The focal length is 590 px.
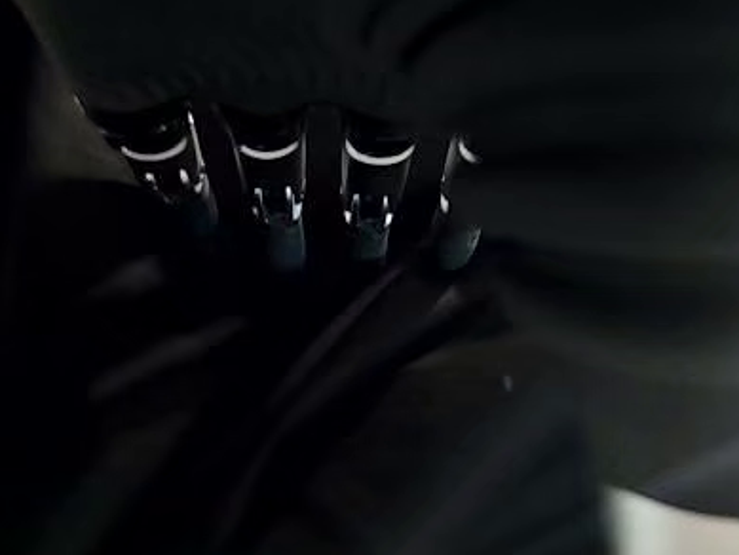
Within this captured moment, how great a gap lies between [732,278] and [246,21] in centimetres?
5.9

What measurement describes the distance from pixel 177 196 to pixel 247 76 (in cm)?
6.9

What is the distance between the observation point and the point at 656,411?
0.09 metres

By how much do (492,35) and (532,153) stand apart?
1.4 cm

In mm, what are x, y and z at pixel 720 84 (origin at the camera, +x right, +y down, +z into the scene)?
(30, -16, 55)

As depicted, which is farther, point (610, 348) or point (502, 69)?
point (610, 348)

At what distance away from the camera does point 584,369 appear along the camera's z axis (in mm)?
88

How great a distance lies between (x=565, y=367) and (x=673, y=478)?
38mm

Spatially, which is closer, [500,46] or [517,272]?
[500,46]

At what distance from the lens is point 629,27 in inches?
2.08

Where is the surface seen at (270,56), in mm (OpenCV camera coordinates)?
(-11, -24, 71)

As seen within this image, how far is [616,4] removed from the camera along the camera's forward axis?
0.05 m

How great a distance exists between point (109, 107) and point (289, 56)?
3.2cm

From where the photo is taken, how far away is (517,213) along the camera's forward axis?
7.3 centimetres

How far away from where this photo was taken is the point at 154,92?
3.18 inches

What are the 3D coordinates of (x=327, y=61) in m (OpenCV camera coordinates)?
(-0.005, -0.023, 0.069)

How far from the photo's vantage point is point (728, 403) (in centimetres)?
8.8

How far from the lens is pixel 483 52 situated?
5.9cm

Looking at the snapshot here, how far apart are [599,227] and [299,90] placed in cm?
3.8

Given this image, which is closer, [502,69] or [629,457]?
[502,69]

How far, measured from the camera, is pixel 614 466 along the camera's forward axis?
0.11 m
